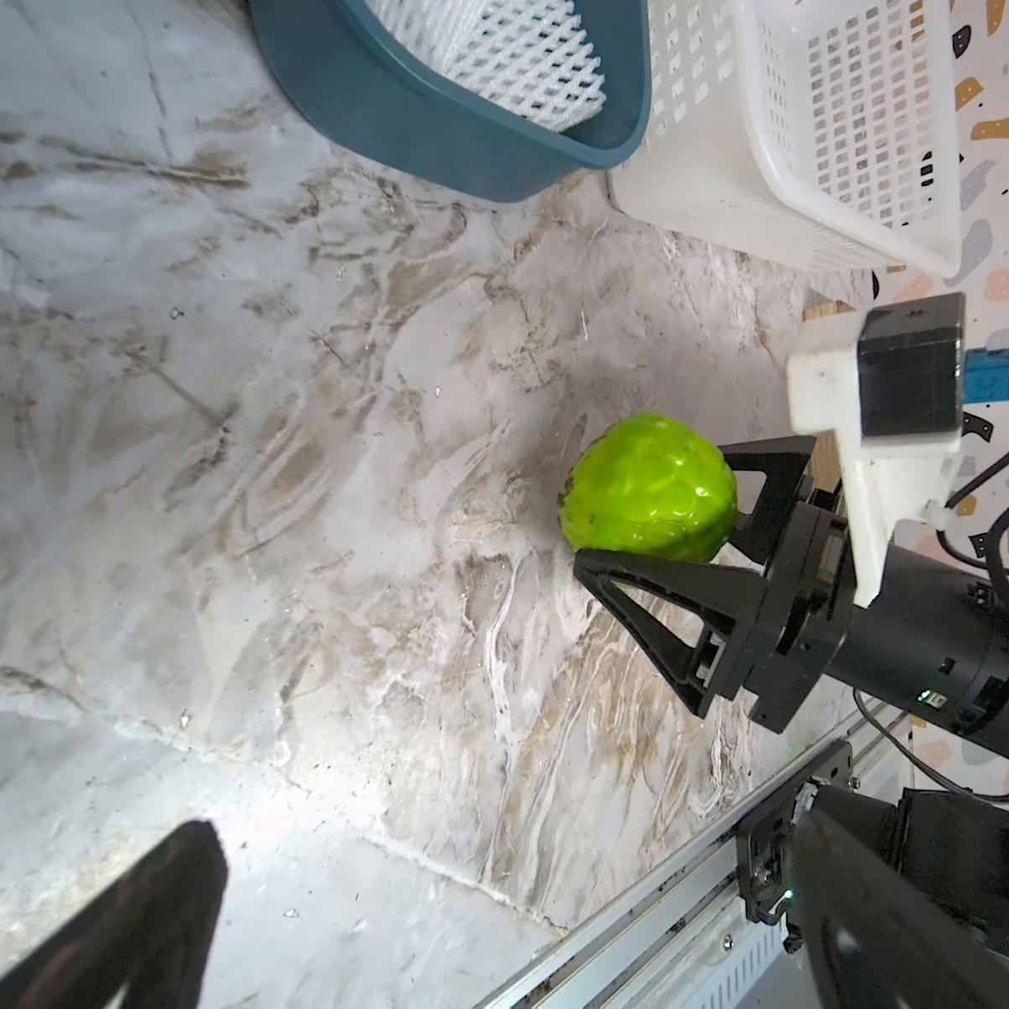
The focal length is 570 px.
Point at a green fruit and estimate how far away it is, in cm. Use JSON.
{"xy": [648, 495], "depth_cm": 22.7}
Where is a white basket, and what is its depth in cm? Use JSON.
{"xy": [766, 117], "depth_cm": 23.0}
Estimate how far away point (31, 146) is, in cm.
16.2
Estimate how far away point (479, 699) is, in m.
0.262
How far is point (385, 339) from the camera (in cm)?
23.4
